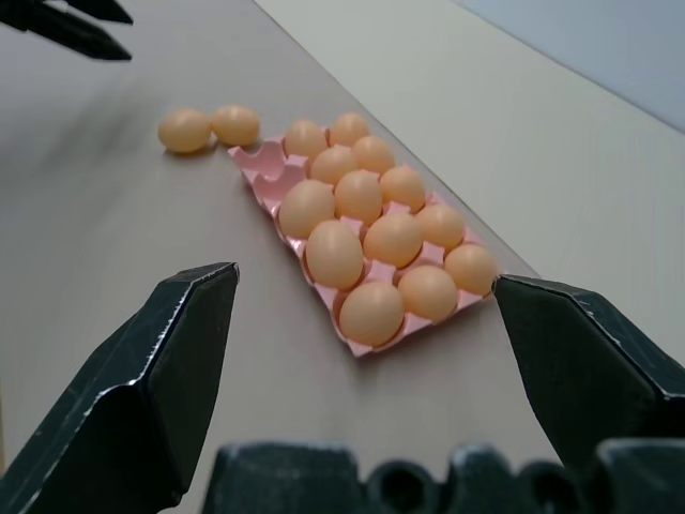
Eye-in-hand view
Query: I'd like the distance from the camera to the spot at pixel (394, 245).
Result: It's 0.307 metres away.
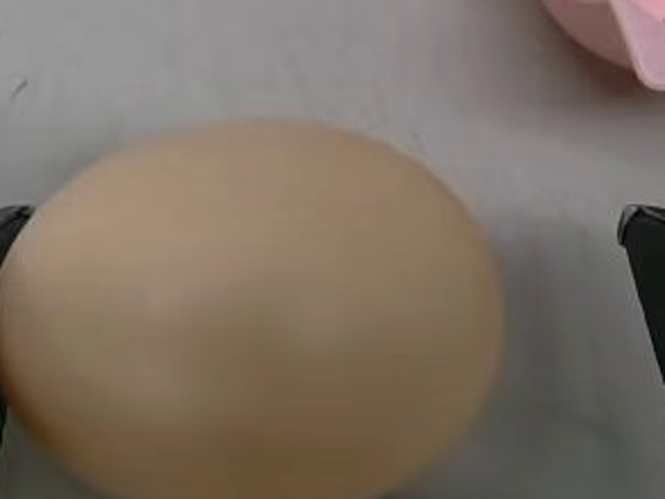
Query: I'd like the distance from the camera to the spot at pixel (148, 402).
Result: It's 0.075 metres away.
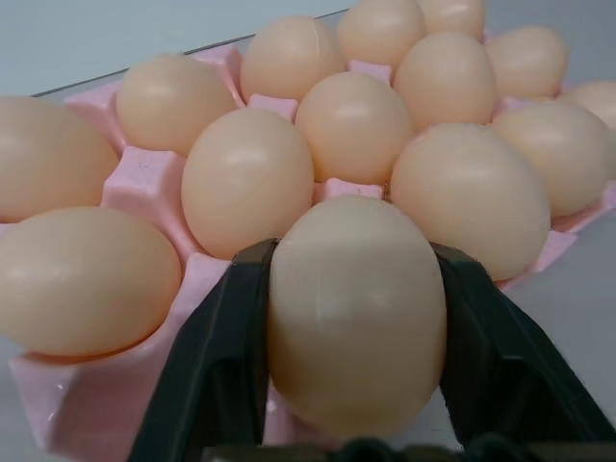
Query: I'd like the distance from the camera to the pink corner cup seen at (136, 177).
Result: It's 0.114 metres away.
